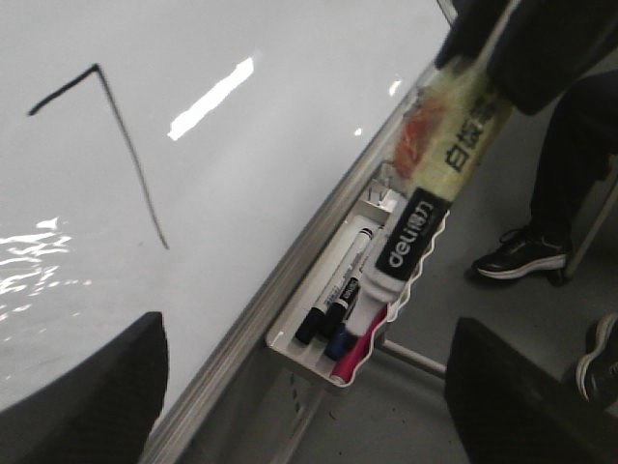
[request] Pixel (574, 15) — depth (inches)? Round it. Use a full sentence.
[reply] From the look of it, pixel (574, 15) is 5 inches from the camera.
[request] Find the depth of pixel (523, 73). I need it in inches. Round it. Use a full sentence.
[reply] Measured from the camera, pixel (523, 73) is 5 inches away.
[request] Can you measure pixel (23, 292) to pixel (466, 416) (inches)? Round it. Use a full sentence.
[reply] A string stretched from pixel (23, 292) to pixel (466, 416) would measure 7 inches.
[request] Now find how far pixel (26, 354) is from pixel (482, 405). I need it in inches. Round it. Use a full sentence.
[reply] Between pixel (482, 405) and pixel (26, 354), the distance is 7 inches.
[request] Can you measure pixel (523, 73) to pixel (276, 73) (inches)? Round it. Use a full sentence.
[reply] The distance from pixel (523, 73) to pixel (276, 73) is 8 inches.
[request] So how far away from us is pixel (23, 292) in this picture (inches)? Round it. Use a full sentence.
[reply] From the viewpoint of this photo, pixel (23, 292) is 8 inches away.
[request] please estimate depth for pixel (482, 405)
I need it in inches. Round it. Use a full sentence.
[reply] From the lens, pixel (482, 405) is about 4 inches away.
